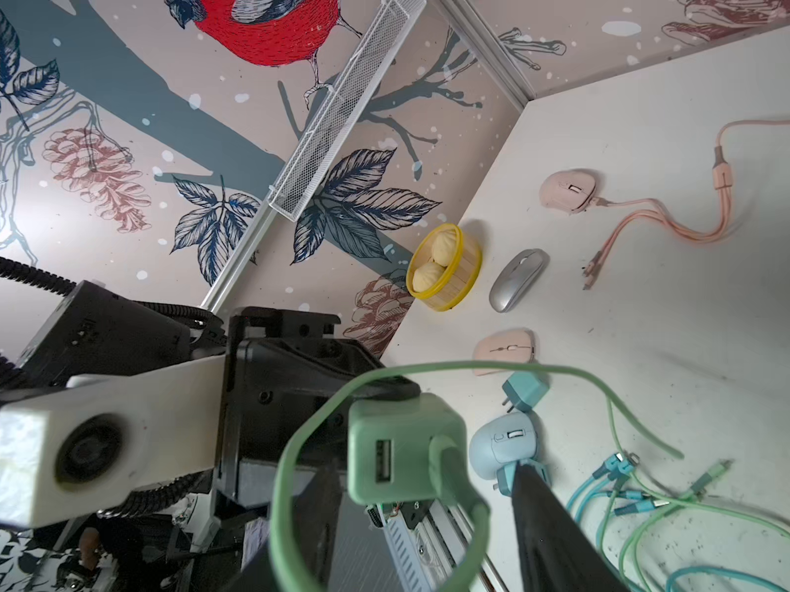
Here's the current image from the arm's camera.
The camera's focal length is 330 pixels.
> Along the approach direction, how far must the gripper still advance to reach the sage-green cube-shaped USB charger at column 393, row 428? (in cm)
1.7 cm
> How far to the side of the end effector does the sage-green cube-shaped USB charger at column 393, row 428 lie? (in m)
Left: 0.011 m
